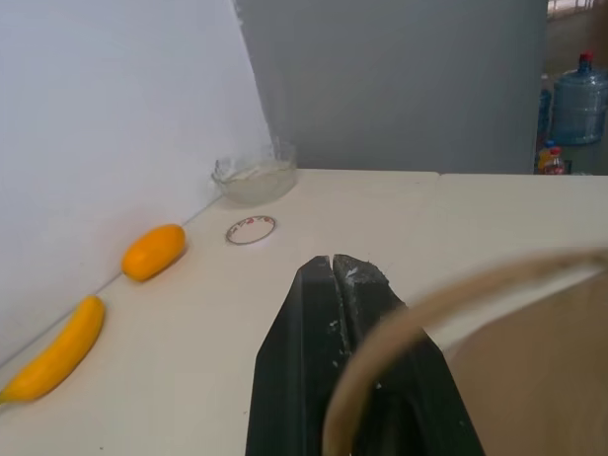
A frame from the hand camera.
Comparing the spot at x=276, y=190 with the spot at x=274, y=242, the nearer to the camera is the spot at x=274, y=242.
The distance between the camera and the spot at x=202, y=172 comes out to 72.0 cm.
The distance from the spot at x=78, y=316 to the spot at x=117, y=334 is 5.5 cm.
